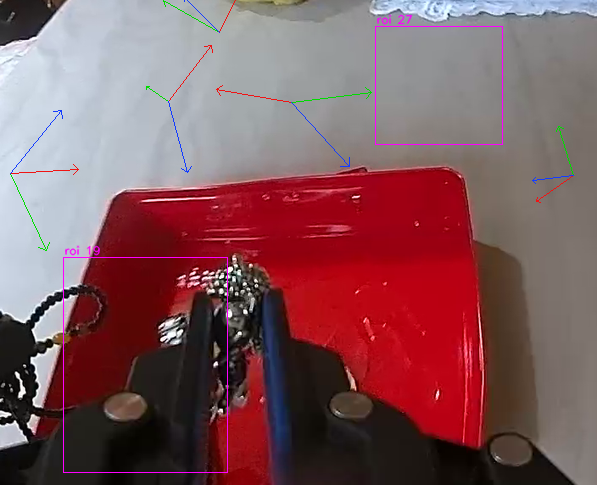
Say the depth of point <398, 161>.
About 415 mm
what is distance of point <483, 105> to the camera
About 427 mm
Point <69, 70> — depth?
About 615 mm
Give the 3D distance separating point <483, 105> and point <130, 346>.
About 353 mm
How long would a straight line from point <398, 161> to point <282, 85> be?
About 156 mm
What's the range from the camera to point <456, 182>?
About 310 mm
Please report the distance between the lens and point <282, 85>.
About 499 mm
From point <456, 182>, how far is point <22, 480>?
About 291 mm
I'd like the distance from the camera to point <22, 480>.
About 64 mm
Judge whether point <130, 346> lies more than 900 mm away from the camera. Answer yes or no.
No
